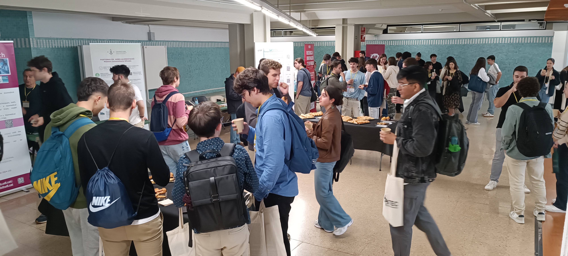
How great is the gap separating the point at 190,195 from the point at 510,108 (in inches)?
142

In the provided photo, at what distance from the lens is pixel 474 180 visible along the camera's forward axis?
5.68m

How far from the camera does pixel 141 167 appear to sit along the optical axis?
94.7 inches

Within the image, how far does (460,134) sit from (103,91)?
9.60 feet

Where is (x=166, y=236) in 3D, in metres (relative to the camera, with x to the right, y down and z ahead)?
(-1.08, 0.98, 3.26)

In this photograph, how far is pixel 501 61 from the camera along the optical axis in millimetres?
14578

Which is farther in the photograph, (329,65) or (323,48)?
(323,48)

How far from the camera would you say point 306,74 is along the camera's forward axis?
8586 mm

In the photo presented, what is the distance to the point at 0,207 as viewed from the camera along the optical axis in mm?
4734

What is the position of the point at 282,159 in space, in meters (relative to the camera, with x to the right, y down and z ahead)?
(-0.01, 0.23, 2.55)

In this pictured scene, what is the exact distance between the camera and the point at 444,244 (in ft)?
9.98

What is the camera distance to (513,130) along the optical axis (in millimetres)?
4000

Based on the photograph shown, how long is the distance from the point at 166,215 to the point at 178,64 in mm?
8905

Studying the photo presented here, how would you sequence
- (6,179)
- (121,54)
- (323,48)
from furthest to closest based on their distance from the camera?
(323,48), (121,54), (6,179)

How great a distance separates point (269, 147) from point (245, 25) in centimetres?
656

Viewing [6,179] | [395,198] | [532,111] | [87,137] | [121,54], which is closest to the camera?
[87,137]

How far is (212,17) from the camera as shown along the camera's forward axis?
7.38 m

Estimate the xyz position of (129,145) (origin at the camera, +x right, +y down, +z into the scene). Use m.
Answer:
(-1.01, 0.11, 2.33)

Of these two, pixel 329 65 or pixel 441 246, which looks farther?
pixel 329 65

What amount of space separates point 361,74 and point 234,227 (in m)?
6.31

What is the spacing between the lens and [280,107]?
265cm

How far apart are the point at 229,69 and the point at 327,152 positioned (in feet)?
34.4

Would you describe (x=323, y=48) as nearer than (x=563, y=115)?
No
